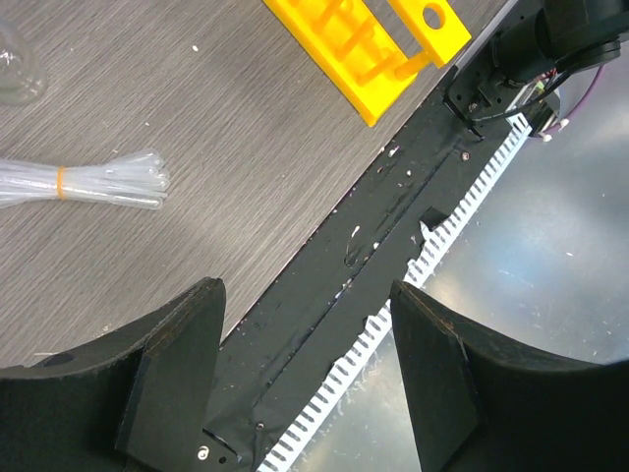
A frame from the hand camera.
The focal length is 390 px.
### What's the spacing between the jaw tips and the yellow holed rack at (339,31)? In inches, please.
12.1 in

